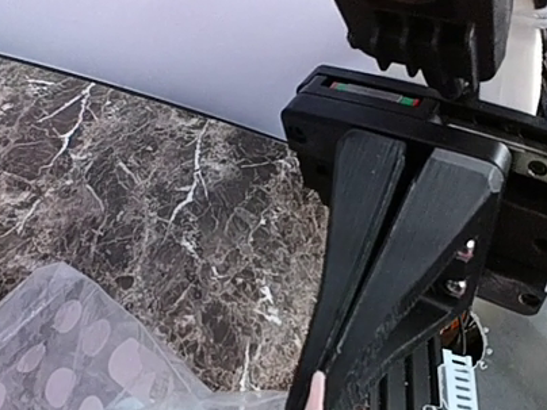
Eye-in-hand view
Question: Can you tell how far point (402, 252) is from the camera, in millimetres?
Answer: Roughly 109 millimetres.

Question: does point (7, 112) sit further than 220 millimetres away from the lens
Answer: Yes.

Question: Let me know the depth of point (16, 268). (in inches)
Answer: Roughly 14.7 inches.

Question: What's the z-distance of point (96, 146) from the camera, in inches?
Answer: Roughly 20.3 inches.

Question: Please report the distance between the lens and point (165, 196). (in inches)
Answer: Roughly 19.4 inches.

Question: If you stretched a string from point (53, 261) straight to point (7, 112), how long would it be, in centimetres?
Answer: Roughly 24.4 centimetres.

